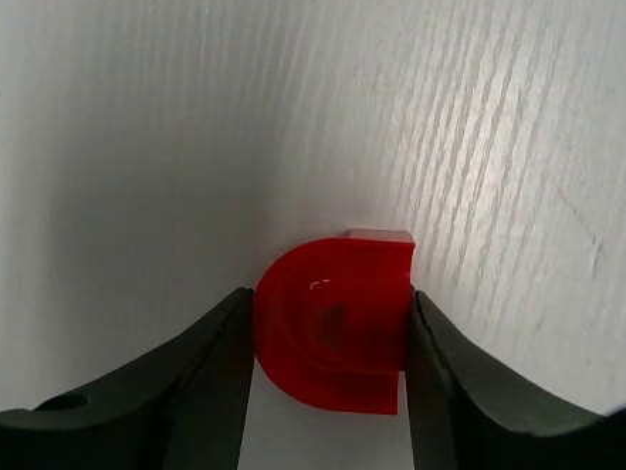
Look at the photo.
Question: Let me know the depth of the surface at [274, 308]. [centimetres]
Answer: 13.8 cm

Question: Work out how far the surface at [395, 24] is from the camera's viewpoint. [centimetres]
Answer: 14.0 cm

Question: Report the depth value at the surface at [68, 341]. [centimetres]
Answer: 15.5 cm

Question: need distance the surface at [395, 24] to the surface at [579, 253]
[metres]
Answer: 0.078 m

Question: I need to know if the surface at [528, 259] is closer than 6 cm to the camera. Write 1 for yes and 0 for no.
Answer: 0

